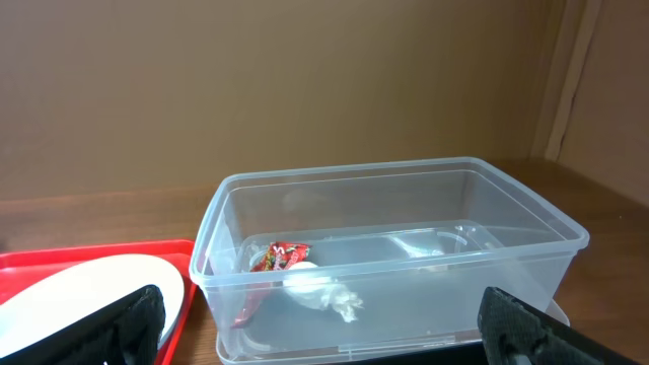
Along the tool axis, the red wrapper @ x=285, y=253 sits beyond the tool tip by 247 mm.
Measured against the claw, the red wrapper @ x=285, y=253 lies left.
